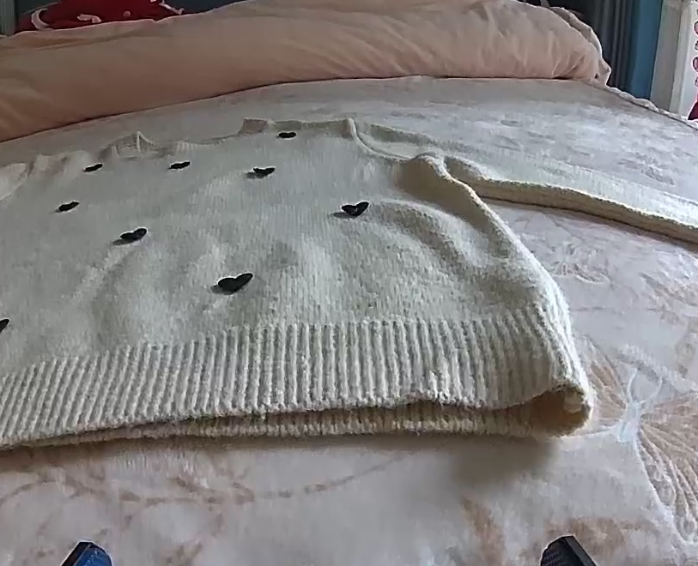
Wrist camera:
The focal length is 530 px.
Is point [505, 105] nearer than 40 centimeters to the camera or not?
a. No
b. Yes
a. No
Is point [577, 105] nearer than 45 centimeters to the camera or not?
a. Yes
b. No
b. No
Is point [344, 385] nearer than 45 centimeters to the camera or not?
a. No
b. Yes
b. Yes
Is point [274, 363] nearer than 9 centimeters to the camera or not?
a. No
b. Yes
a. No
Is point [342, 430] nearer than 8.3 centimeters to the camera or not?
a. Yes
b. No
b. No
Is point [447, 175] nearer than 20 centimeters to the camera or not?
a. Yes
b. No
b. No
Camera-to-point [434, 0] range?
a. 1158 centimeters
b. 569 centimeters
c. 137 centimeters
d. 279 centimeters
c. 137 centimeters
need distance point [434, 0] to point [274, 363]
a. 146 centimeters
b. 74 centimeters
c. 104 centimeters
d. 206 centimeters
a. 146 centimeters
